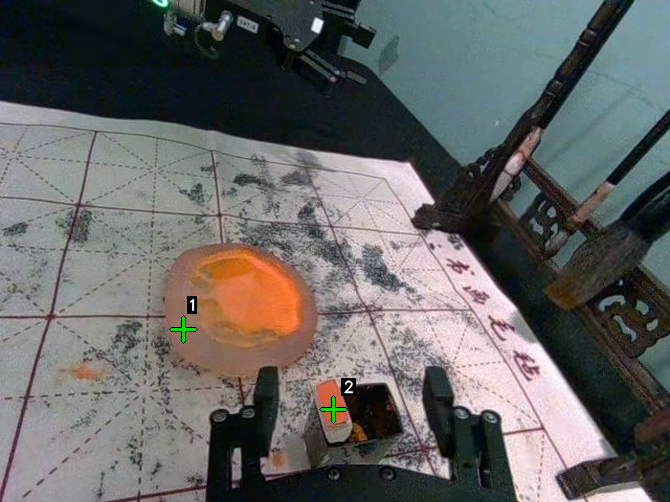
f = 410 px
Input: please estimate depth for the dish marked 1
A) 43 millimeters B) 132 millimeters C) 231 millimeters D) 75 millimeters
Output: C) 231 millimeters
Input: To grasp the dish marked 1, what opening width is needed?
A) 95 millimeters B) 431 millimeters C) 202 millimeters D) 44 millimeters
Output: A) 95 millimeters
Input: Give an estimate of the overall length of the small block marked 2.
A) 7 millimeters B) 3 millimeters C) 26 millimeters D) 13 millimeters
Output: C) 26 millimeters
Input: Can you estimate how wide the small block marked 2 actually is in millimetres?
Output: 12 millimeters
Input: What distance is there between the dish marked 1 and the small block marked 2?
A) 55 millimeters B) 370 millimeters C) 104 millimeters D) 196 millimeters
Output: C) 104 millimeters
